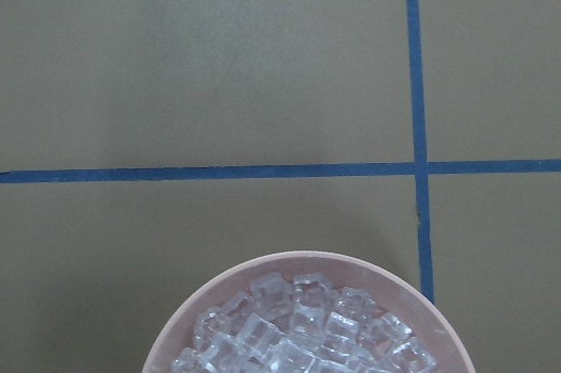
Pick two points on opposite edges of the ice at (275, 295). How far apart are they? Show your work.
Real size: about 2.7 cm
Edge pixels: (254, 300), (292, 292)
Size in the image = sqrt((292 - 254)^2 + (300 - 292)^2) = 39 px
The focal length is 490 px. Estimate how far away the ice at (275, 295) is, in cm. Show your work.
Distance from the camera = focal length * real size / size in the image = 490 * 2.7 / 39 = 33.9 cm
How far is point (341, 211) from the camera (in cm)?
39.0
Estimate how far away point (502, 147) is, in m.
0.393
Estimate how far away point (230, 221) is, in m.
0.391
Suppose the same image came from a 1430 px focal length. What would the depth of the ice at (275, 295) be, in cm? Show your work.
Distance from the camera = focal length * real size / size in the image = 1430 * 2.7 / 39 = 99.0 cm
